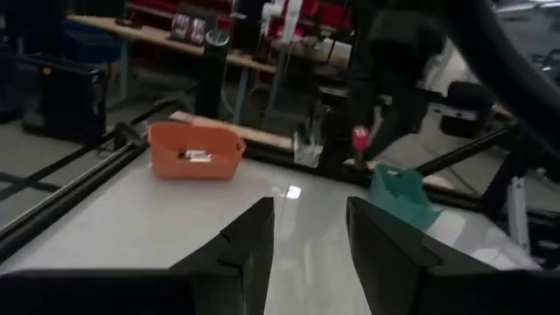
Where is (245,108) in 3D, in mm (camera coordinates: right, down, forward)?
(-427, -600, 3329)

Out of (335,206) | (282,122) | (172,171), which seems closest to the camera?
(172,171)

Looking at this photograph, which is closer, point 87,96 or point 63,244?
point 63,244

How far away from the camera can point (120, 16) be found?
10.281ft

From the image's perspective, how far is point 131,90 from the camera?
314.5 cm

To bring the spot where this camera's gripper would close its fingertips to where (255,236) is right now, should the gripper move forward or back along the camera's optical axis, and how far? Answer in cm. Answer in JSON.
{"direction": "back", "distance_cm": 3.8}

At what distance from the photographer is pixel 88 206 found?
0.361 m

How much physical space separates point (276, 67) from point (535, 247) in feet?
7.389

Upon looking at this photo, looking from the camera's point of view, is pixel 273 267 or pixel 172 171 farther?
pixel 172 171

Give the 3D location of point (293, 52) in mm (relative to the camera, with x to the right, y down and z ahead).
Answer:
(100, -908, 2398)

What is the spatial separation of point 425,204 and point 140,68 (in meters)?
3.356

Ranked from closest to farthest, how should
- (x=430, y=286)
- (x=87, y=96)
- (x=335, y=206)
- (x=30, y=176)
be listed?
(x=430, y=286) → (x=335, y=206) → (x=30, y=176) → (x=87, y=96)

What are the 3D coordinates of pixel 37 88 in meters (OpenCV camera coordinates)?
(-1.695, -0.494, 1.942)

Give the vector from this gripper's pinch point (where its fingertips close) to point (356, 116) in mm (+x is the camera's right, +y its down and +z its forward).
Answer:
(73, -67, 205)

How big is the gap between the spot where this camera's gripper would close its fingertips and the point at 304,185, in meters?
0.442

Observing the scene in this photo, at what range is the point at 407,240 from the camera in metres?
0.069

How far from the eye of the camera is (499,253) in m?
0.497

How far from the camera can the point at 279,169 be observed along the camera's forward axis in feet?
1.920

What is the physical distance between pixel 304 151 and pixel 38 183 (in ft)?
5.616

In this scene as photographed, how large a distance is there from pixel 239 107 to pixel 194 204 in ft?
9.053

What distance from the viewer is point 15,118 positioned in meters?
2.115

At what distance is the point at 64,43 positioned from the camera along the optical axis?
2.718 m

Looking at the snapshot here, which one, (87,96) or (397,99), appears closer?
(397,99)

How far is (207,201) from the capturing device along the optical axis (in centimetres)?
43.4

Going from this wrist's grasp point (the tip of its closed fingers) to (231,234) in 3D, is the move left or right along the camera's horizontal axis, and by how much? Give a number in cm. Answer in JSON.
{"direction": "left", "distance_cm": 2.3}

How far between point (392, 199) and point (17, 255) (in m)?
0.481

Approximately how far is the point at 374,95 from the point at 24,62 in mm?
2469
